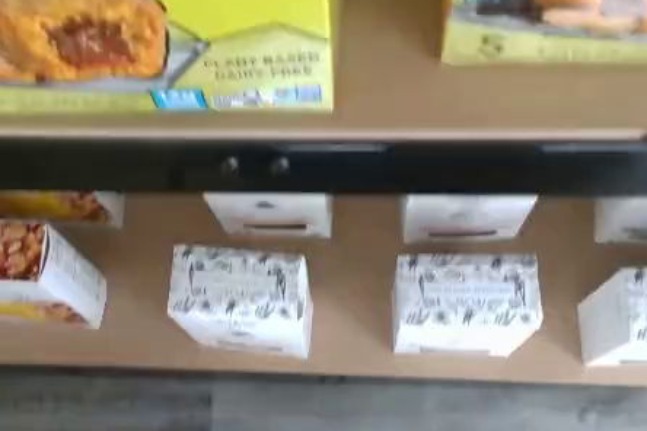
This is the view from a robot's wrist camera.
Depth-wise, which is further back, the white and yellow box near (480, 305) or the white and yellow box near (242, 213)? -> The white and yellow box near (242, 213).
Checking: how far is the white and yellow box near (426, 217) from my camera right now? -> 90 cm.
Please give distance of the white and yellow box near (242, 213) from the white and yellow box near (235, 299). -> 16 cm.
